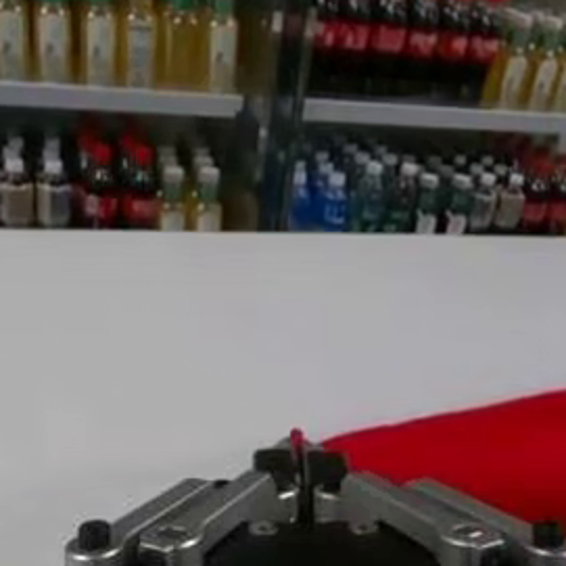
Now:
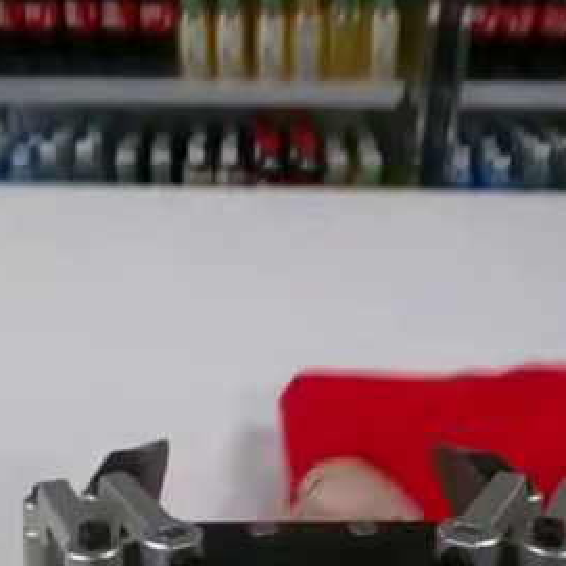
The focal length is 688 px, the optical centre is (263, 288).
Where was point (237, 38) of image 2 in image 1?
[61, 34]
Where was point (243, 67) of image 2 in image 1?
[68, 68]
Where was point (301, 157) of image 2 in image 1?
[134, 170]
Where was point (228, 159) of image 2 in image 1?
[51, 170]
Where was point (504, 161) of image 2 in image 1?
[339, 178]
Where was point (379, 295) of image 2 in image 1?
[313, 374]
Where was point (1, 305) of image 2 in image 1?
out of view
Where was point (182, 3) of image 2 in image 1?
out of view
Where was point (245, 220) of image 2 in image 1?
[127, 273]
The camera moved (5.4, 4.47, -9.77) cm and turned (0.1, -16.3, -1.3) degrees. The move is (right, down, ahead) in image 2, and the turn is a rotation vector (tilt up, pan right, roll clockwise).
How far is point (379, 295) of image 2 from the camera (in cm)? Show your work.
Match in image 1: (313, 374)
Lens distortion: small
Corrected for the turn = (313, 374) rotated by (-0.1, 16.3, 1.3) degrees = (517, 384)
Shift in x = 517 − 379 = 138 px
Pixels from centre = 517 − 263 = 254 px
Depth = (focal length × move right − pixels from centre × move ahead) ÷ shift = (688 × 5.4 − 254 × (-9.77)) ÷ 138 = (3715.2 − (-2481.58)) ÷ 138 = 6196.78 ÷ 138 = 44.9 cm
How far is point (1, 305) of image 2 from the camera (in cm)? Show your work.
Match in image 1: out of view, so can't triangulate
Estimated depth ≈ 41.6 cm
